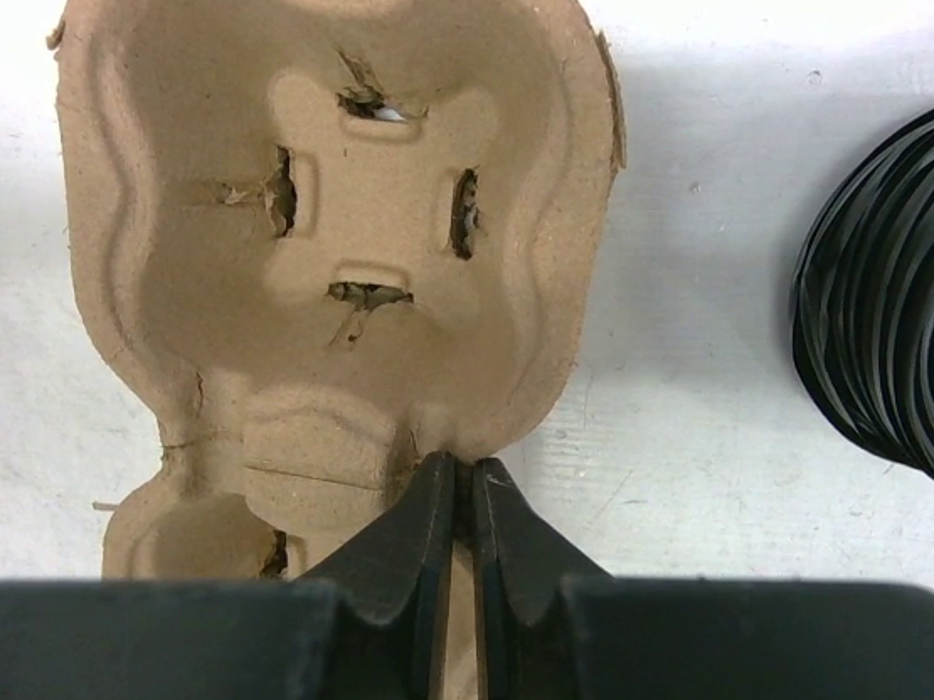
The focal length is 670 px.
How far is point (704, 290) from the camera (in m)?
0.19
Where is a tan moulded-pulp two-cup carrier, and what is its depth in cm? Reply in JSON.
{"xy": [337, 187], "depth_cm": 16.4}
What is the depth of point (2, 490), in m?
0.24
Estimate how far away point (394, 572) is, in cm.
8.1
